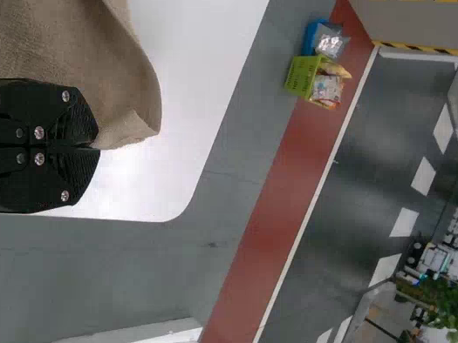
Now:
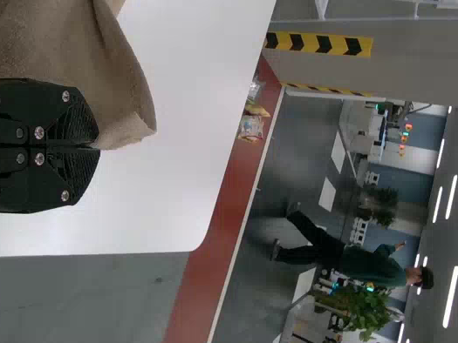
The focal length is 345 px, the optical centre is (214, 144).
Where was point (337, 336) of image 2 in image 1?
[418, 331]
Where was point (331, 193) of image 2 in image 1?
[430, 176]
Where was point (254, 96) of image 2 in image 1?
[334, 54]
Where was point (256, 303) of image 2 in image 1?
[325, 281]
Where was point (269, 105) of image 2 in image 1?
[354, 67]
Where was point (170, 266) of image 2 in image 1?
[226, 232]
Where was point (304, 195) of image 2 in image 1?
[393, 174]
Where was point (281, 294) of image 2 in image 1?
[356, 276]
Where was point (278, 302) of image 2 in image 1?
[352, 283]
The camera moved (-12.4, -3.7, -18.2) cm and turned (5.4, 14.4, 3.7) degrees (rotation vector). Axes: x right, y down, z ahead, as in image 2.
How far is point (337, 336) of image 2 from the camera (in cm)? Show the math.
In image 1: (418, 331)
Lens distortion: small
Without the rotation = (418, 331) rotated by (-5.4, -14.4, -3.7) degrees = (333, 341)
Parallax in y = 341 - 336 = 5 px, too small to triangulate
Depth ≈ 858.8 cm
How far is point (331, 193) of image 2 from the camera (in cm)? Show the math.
In image 1: (430, 176)
Lens distortion: small
Without the rotation = (430, 176) rotated by (-5.4, -14.4, -3.7) degrees = (328, 194)
Parallax in x = 328 - 331 = -3 px, too small to triangulate
Depth ≈ 753.8 cm
